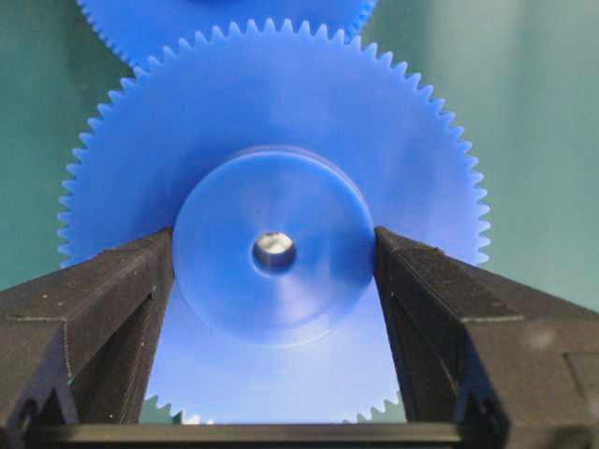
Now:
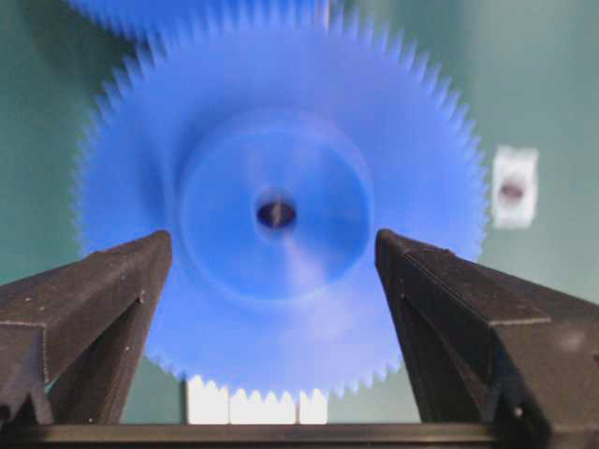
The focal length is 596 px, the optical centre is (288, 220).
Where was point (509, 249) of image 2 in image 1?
hidden
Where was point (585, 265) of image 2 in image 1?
hidden
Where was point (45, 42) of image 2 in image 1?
[88, 104]
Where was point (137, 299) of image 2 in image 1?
on the gripper
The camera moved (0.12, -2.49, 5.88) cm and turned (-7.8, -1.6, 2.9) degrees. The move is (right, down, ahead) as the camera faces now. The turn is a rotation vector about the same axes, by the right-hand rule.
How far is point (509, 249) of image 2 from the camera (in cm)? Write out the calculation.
Match in image 1: hidden, so can't triangulate
Depth ≈ 25.8 cm
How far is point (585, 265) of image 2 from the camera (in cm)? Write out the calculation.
Match in image 1: hidden, so can't triangulate
Depth ≈ 25.8 cm
